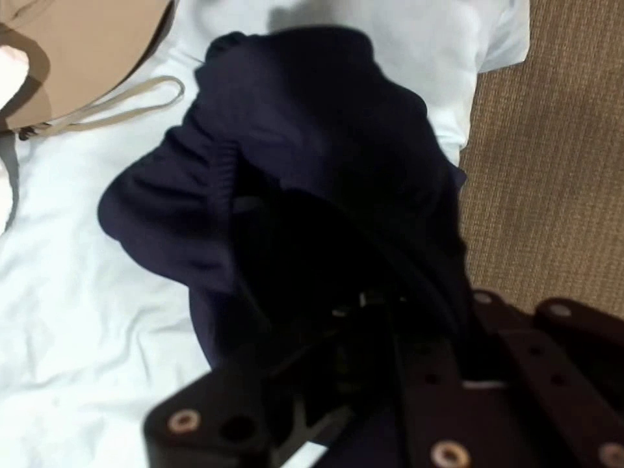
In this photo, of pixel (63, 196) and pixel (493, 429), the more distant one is pixel (63, 196).
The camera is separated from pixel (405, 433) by 7 cm.
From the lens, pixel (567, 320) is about 11 cm away.
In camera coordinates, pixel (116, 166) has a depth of 45 cm.
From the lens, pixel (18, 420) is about 50 cm away.
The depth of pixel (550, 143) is 133 cm.
